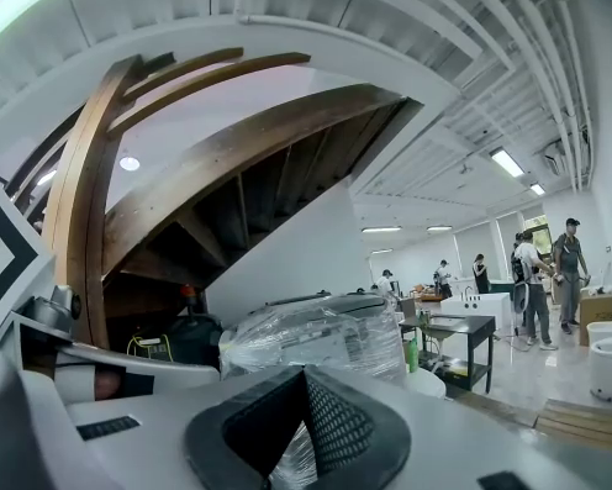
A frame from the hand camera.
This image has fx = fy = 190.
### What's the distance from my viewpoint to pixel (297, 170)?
roughly 1.2 m

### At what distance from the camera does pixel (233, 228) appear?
roughly 1.2 m

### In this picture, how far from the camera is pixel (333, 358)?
roughly 0.5 m

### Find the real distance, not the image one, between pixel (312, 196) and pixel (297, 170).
roughly 0.9 m

